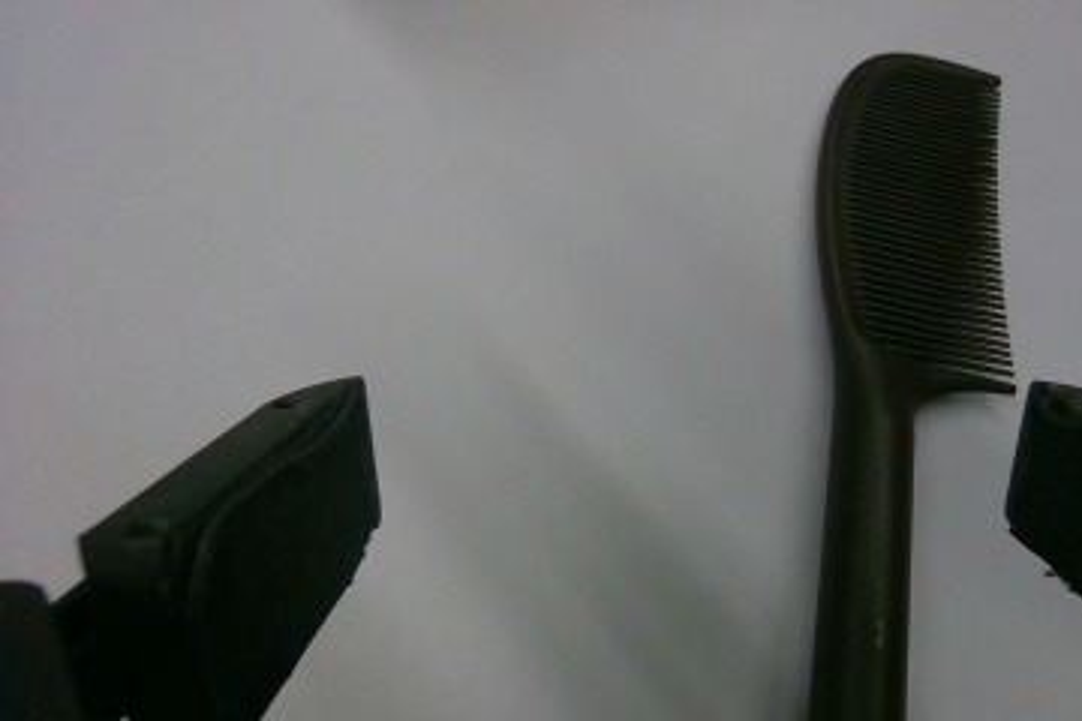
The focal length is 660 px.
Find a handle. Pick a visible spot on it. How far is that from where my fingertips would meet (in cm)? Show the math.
Where the fingertips would meet: at (688, 397), depth: about 11.2 cm
Handle: at (864, 575), depth: about 14.0 cm
Forward = object depth - fingertip depth = 14.0 - 11.2 = 2.8 cm
Right of the fingertips: about 4.0 cm
Down from the fingertips: about 4.0 cm
Straight-line distance = sqrt(forward^2 + right^2 + down^2) = sqrt(2.8^2 + 4.0^2 + 4.0^2) = 6.3 cm
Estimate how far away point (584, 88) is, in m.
0.20
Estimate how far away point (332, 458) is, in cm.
7.4
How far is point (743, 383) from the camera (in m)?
0.17
